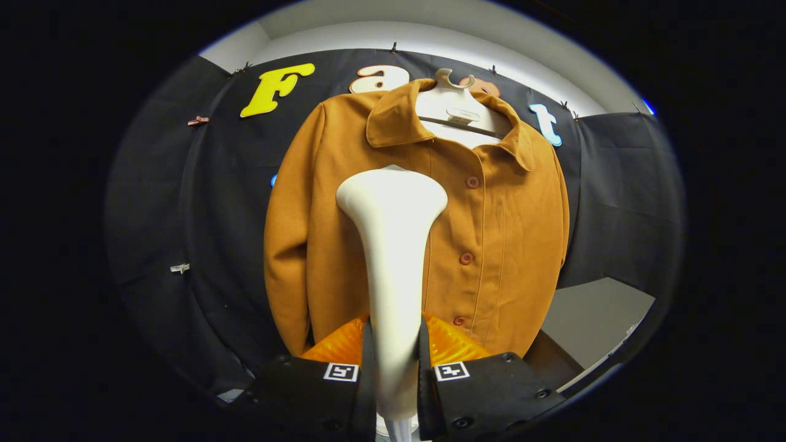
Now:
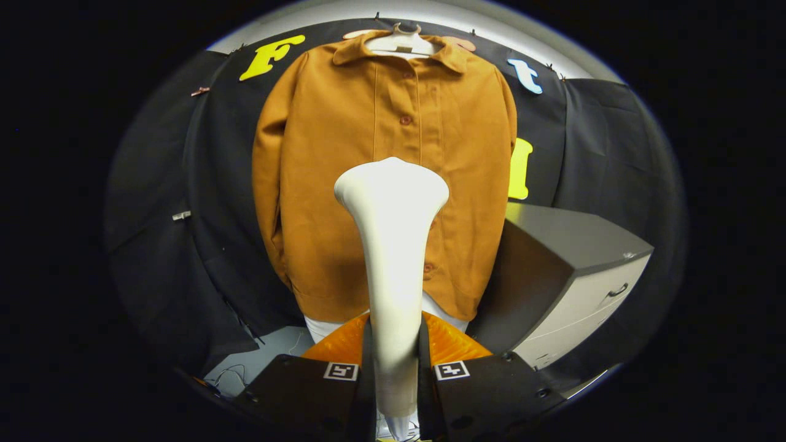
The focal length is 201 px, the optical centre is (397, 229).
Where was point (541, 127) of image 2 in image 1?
hidden
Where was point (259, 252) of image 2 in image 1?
[264, 316]
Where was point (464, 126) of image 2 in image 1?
[523, 253]
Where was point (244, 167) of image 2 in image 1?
[247, 229]
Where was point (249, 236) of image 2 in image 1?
[253, 301]
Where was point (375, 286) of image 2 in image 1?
on the gripper
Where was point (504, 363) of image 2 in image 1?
on the gripper
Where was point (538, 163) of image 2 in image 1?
hidden
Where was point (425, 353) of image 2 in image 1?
on the gripper
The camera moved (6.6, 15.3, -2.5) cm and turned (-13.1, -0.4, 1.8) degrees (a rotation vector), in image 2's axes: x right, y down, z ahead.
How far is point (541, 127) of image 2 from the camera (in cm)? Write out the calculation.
Same point in image 1: hidden, so can't triangulate
Depth ≈ 63.0 cm
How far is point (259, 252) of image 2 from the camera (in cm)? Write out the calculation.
Same point in image 1: (264, 316)
Lens distortion: too large to triangulate
Depth ≈ 67.3 cm
